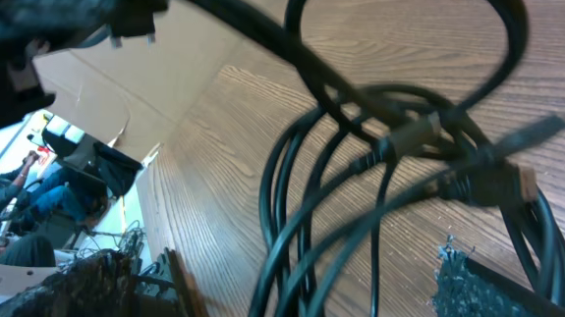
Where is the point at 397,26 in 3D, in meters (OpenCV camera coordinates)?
(0.177, -0.204, 0.481)

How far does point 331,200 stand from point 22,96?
327 mm

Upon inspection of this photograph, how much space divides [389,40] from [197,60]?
0.586 m

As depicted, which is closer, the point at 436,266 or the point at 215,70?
the point at 436,266

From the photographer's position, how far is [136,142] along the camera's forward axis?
2.905ft

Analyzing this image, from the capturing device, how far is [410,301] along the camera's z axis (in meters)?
0.282

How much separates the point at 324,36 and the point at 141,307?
54.1 cm

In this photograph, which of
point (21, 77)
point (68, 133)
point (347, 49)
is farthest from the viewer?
point (68, 133)

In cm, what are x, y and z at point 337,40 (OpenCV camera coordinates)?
(10.0, -21.5, 57.4)

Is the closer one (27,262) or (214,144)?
(27,262)

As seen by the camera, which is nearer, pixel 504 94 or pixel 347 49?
pixel 504 94

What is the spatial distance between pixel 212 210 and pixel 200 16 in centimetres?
57.0

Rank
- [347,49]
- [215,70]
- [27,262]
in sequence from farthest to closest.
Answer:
[215,70] → [347,49] → [27,262]

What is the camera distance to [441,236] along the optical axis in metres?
0.291

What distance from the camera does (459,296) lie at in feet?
0.284

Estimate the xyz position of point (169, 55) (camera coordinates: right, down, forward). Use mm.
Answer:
(-304, -278, 854)

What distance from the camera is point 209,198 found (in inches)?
23.69

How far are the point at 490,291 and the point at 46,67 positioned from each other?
920 mm

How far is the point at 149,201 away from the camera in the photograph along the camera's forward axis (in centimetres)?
78.3

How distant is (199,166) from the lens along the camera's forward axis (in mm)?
694

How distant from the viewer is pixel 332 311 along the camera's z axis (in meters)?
0.327

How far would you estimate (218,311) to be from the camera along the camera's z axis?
1.436 feet

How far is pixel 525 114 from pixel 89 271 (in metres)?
0.354
